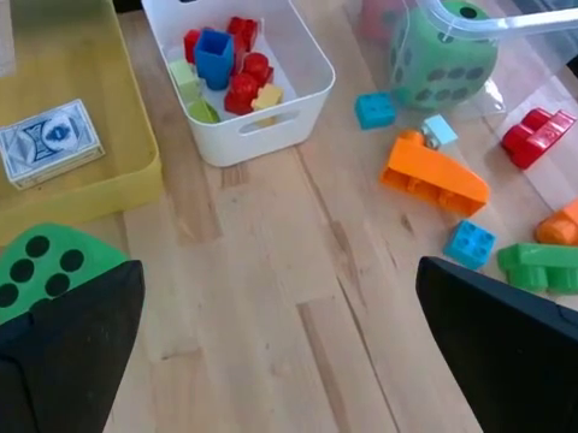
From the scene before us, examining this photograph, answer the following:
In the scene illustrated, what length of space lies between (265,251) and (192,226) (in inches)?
2.90

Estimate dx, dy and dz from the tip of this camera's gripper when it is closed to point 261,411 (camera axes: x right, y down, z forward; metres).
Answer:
(-0.022, 0.136, 0.198)

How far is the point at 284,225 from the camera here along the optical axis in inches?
14.78

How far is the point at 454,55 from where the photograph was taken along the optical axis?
0.32 metres

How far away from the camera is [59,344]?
2.50 inches

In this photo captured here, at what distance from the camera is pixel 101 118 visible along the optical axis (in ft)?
1.32

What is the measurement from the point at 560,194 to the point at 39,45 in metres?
0.59

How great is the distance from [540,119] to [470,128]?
6.3 centimetres

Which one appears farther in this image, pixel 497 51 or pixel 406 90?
pixel 406 90

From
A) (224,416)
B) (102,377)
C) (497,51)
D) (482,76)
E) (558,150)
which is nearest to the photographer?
(102,377)

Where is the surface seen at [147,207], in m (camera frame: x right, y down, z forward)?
(-0.138, -0.009, 0.369)

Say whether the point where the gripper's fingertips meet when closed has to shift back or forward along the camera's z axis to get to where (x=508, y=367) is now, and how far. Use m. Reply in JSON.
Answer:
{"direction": "back", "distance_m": 0.030}

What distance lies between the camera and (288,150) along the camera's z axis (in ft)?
1.35

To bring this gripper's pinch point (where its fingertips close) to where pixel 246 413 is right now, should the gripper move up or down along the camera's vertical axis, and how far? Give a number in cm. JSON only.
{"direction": "down", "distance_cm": 13.7}

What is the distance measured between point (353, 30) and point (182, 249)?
34.5cm

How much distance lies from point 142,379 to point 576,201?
412 mm

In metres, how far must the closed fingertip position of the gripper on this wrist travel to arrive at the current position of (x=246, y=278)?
0.25

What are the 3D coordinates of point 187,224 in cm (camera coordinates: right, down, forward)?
(-9.7, 0.7, 36.6)

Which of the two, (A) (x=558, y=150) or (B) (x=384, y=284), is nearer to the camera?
(B) (x=384, y=284)

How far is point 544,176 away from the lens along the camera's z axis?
425 mm

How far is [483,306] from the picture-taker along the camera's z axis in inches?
3.38

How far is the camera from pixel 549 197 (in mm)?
415

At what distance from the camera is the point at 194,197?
378 mm

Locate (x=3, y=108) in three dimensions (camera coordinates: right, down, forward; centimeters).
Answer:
(-31.3, -11.8, 39.7)

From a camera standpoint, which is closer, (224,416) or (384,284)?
(224,416)

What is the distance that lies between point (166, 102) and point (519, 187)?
0.38 metres

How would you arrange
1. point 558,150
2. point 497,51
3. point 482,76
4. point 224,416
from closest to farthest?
point 224,416 < point 497,51 < point 482,76 < point 558,150
